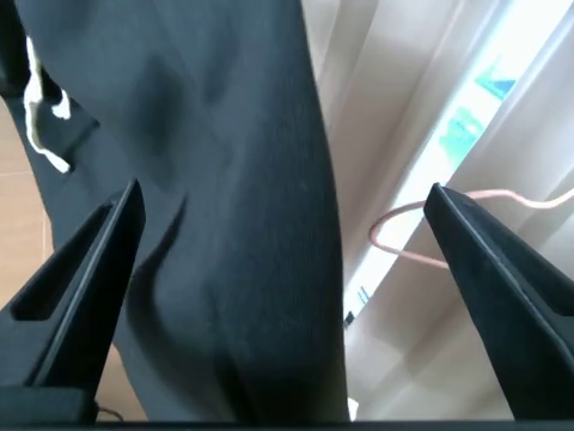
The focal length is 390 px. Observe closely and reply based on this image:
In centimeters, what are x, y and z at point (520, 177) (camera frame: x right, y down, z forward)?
(35.2, -5.7, 60.3)

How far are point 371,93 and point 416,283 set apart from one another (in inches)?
16.35

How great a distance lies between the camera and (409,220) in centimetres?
82.8

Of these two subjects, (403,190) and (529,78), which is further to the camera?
(403,190)

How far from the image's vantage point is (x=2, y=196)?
130.7 centimetres

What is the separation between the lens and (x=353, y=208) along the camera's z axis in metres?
1.012

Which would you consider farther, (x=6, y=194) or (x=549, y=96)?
(x=6, y=194)

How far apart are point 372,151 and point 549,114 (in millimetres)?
390

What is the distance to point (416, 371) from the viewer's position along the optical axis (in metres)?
0.836

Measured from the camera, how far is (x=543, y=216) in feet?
1.916

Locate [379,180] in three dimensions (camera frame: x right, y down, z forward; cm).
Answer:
(21.2, -8.2, 90.7)

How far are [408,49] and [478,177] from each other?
11.31 inches

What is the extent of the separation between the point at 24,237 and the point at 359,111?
3.760 feet

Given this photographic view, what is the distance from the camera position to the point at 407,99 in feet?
2.592

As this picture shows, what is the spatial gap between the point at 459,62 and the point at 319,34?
17.94 inches

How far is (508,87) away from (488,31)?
9.4cm

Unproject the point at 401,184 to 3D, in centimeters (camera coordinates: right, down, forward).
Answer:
(23.9, -6.4, 83.0)

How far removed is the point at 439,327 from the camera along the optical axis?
794 mm

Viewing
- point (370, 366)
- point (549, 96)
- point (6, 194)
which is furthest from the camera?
point (6, 194)

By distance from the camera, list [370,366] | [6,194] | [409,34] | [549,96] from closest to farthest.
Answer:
[549,96] < [409,34] < [370,366] < [6,194]

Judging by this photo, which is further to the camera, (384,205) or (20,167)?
(20,167)

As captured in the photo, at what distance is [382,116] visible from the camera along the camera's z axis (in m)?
0.852

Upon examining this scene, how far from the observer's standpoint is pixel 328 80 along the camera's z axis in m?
1.008
